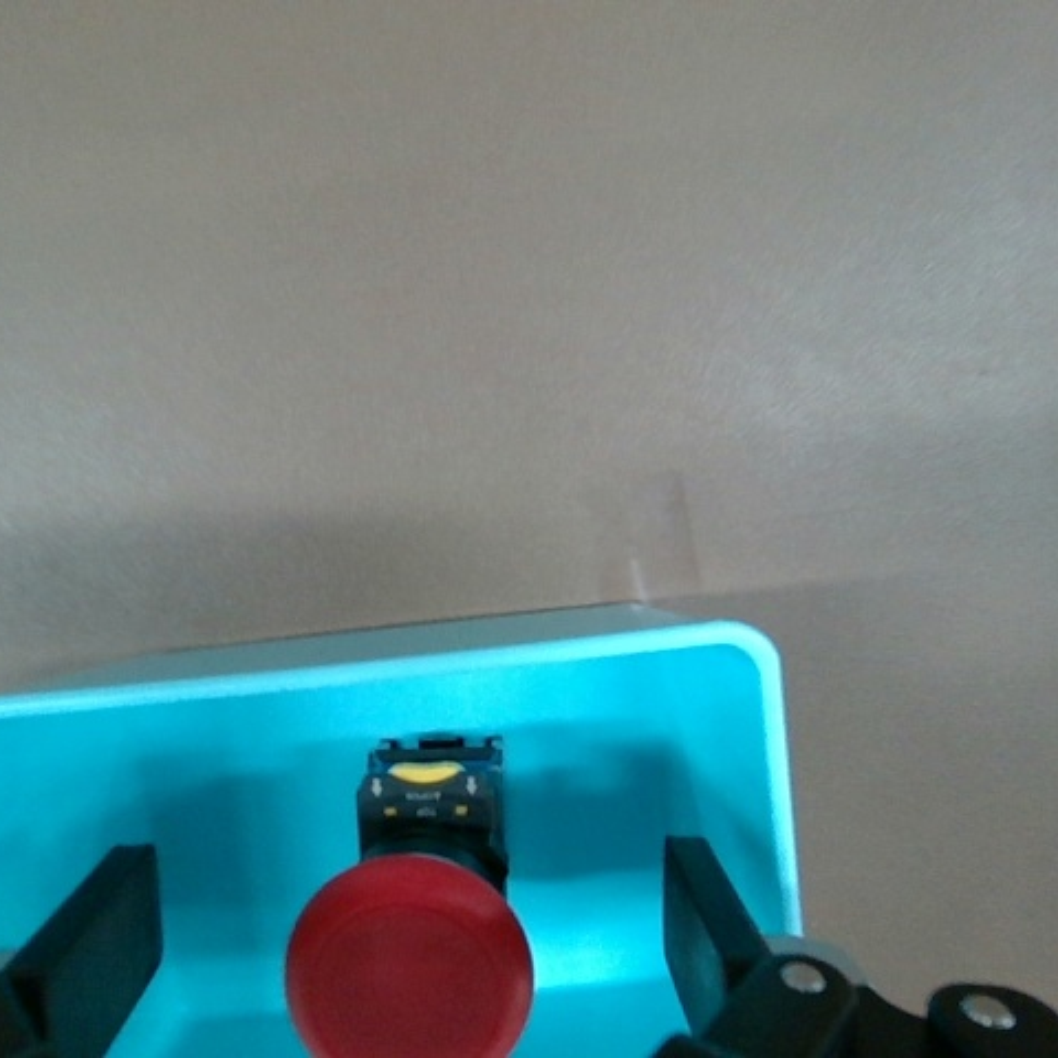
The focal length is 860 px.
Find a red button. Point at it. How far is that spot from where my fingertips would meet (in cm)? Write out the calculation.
Where the fingertips would meet: pixel (416, 861), depth ≈ 16.4 cm
Red button: pixel (406, 957), depth ≈ 12.3 cm
Forward = object depth - fingertip depth = 12.3 - 16.4 = -4.1 cm
Right of the fingertips ≈ 0.1 cm
Down from the fingertips ≈ -0.2 cm
Distance = sqrt(forward^2 + right^2 + down^2) = sqrt((-4.1)^2 + 0.1^2 + (-0.2)^2) = 4.1 cm
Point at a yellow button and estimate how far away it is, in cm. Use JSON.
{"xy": [411, 772], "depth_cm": 14.9}
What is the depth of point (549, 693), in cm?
19.8
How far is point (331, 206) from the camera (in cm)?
19.5
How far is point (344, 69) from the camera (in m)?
0.192
